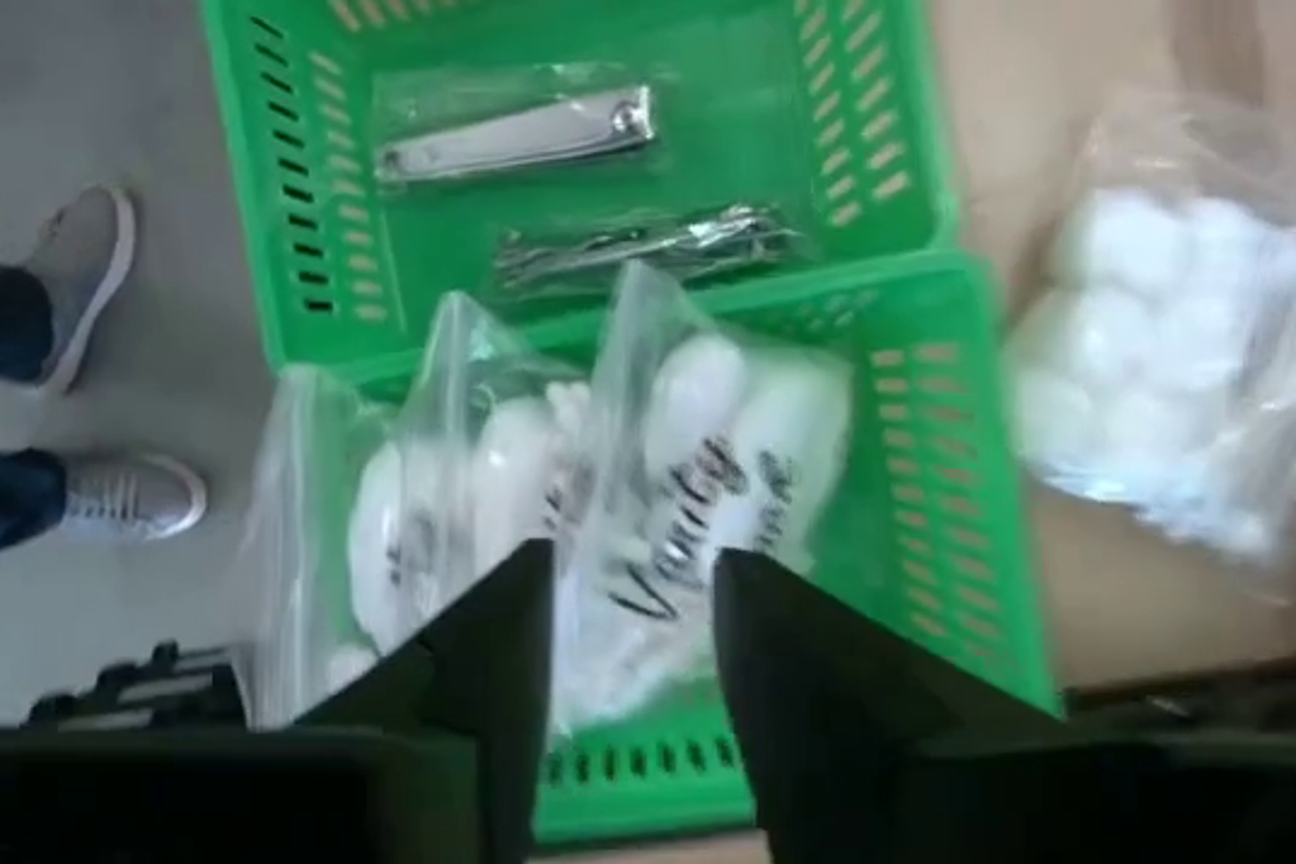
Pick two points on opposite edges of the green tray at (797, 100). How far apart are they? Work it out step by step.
Actual size ≈ 15.0 cm
Edges: (237, 187), (930, 75)
Size in the image = √((930 - 237)² + (187 - 75)²) = 702 px
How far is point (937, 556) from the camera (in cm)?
19.0
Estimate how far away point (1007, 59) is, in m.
0.21
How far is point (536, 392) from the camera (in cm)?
17.1
